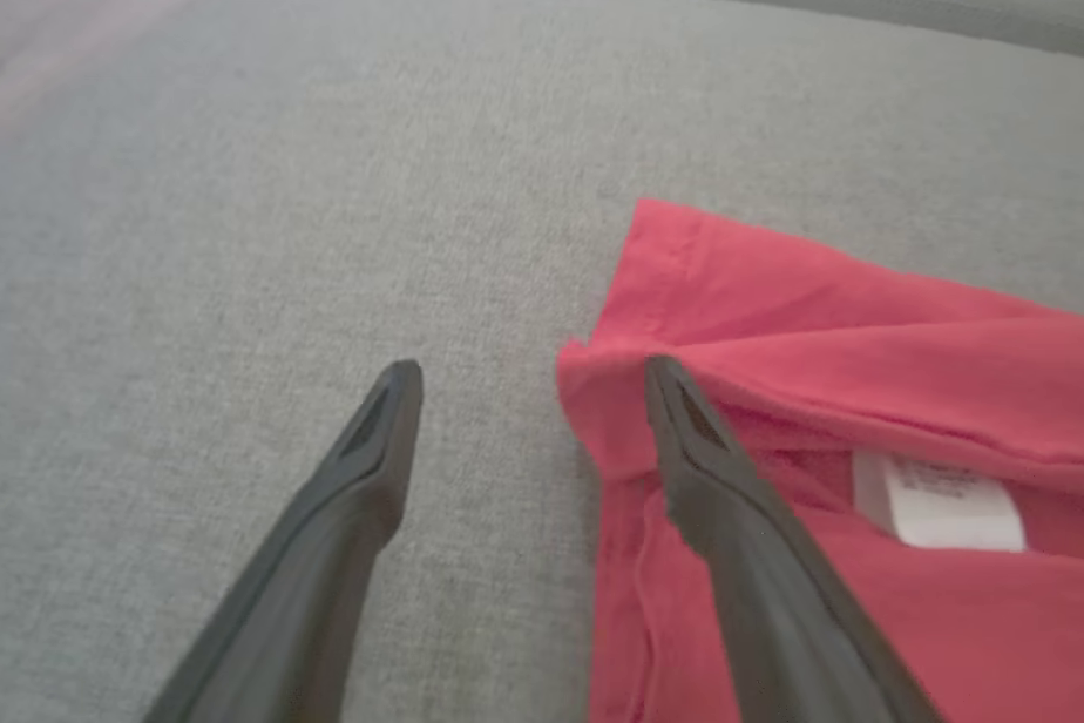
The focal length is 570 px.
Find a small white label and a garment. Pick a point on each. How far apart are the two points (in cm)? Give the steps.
Small white label: at (935, 504), depth ≈ 11.5 cm
Garment: at (852, 357), depth ≈ 11.8 cm
Difference across the image ≈ 3.4 cm
Depth difference = 11.8 - 11.5 = 0.3 cm
Total distance = sqrt(difference across the image^2 + depth difference^2) = sqrt(3.4^2 + 0.3^2) = 3.4 cm
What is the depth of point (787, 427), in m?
0.120
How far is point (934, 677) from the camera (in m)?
0.102
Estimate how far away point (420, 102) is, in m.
0.223
